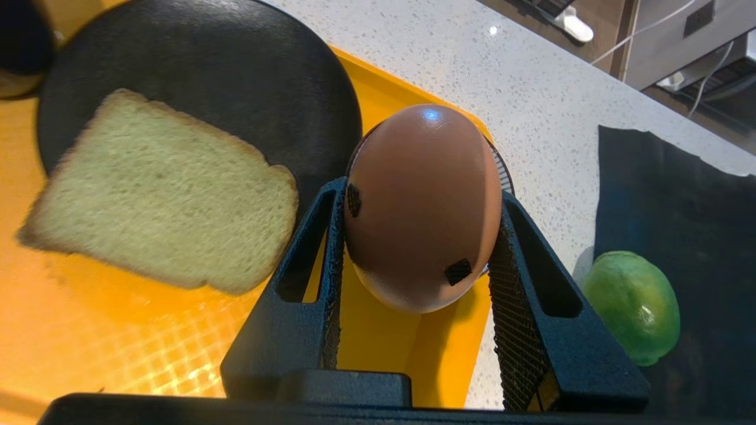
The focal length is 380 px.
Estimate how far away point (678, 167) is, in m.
0.393
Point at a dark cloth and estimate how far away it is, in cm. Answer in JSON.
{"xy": [696, 236], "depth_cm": 38.3}
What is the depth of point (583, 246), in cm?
34.6
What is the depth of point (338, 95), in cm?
28.4
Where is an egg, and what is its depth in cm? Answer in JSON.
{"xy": [423, 206], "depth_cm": 8.7}
